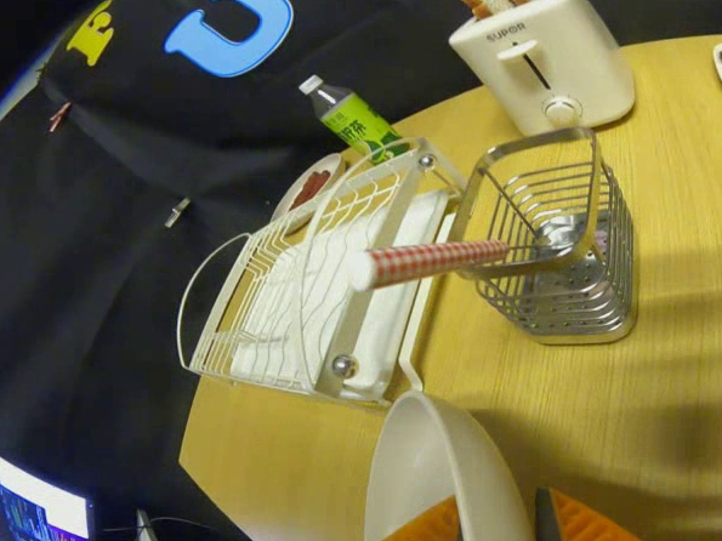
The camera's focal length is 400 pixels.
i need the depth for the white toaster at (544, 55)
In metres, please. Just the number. 0.260
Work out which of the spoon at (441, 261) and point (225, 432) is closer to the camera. spoon at (441, 261)
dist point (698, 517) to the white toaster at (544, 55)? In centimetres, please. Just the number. 37.9
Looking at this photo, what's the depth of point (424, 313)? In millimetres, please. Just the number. 322
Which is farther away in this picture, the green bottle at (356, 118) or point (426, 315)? green bottle at (356, 118)
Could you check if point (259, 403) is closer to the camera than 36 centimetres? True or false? False.
